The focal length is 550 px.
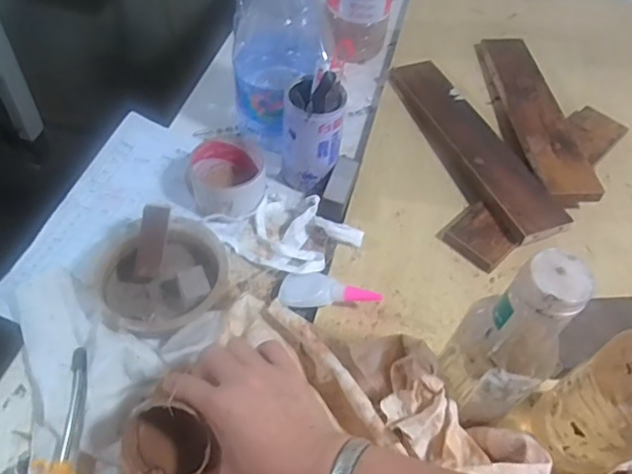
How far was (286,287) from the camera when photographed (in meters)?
0.539

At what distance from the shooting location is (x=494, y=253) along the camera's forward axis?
1.863ft

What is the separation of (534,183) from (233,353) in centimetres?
39.1

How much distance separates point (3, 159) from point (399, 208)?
1637 mm

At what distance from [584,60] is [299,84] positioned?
49.9 centimetres

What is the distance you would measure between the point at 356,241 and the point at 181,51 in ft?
3.627

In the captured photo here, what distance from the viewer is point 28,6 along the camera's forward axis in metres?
1.417

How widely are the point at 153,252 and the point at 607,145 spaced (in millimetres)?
555

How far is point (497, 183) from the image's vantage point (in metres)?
0.612

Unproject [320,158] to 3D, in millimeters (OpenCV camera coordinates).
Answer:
(5, -84, 588)

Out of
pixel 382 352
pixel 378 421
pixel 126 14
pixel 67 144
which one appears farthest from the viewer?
pixel 67 144

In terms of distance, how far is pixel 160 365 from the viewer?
0.475 m

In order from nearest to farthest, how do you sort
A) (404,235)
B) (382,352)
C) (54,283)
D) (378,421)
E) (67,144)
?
1. (378,421)
2. (382,352)
3. (54,283)
4. (404,235)
5. (67,144)

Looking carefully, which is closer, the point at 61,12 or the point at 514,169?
the point at 514,169

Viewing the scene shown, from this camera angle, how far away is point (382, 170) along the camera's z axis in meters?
0.642

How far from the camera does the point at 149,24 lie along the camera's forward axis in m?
1.441

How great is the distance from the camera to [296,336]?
0.478 metres

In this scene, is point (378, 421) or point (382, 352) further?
point (382, 352)

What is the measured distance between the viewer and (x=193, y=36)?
141.9 cm

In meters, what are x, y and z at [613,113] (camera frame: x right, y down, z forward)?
(0.399, -0.166, 0.742)

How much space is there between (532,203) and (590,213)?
7.6 centimetres

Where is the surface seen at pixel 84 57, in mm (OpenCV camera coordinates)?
(-669, -518, 1557)

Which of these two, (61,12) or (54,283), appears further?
(61,12)
